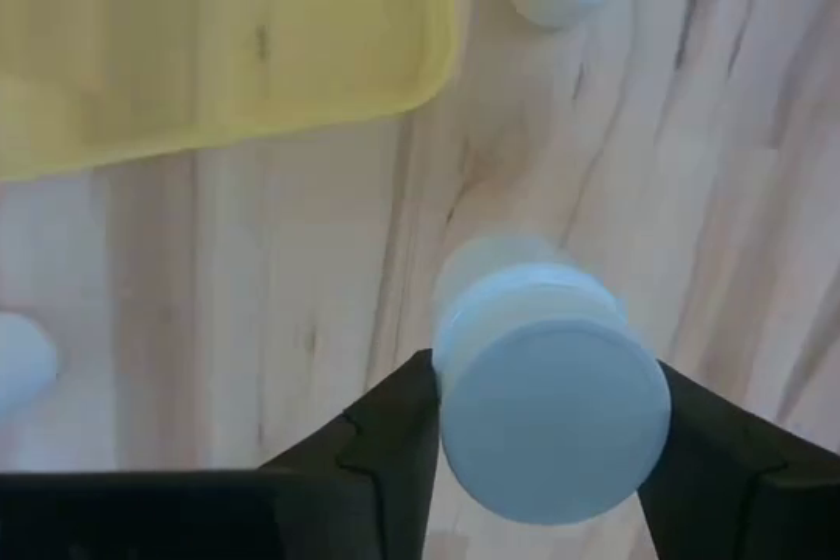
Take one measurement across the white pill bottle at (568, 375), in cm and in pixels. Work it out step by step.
Real size: about 3.4 cm
Endpoints: (439, 390), (660, 365)
Size in the image = sqrt((660 - 439)^2 + (390 - 365)^2) = 222 px
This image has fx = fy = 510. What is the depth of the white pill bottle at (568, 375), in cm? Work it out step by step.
Depth = focal length * real size / size in the image = 510 * 3.4 / 222 = 7.8 cm
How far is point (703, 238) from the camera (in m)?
0.211
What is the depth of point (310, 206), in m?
0.201
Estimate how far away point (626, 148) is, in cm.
19.8
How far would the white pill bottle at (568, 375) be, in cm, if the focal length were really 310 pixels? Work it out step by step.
Depth = focal length * real size / size in the image = 310 * 3.4 / 222 = 4.7 cm
